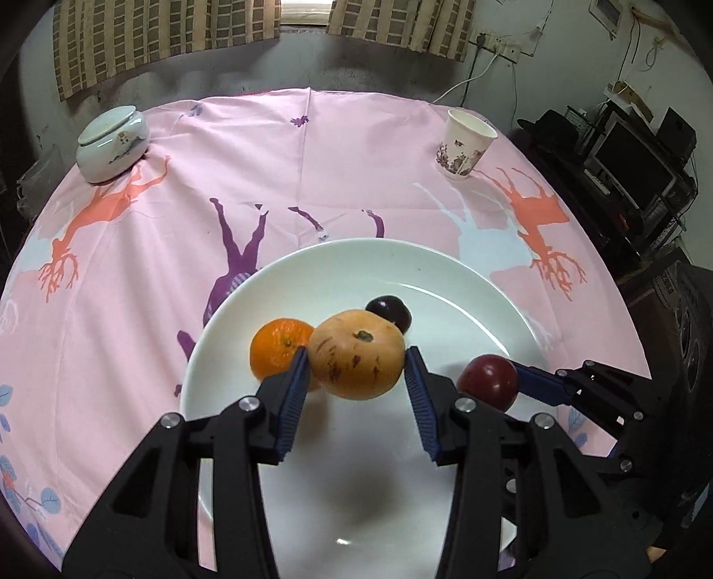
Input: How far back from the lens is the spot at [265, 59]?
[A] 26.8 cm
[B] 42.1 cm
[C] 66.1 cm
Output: C
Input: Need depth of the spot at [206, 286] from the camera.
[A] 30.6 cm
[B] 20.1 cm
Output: B
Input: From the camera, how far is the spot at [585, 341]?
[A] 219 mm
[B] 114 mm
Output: A
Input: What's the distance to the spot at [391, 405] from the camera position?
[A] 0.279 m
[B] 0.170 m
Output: B
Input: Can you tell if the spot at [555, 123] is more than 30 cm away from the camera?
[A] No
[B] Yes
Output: B
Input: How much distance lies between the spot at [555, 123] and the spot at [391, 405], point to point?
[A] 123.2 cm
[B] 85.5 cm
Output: A
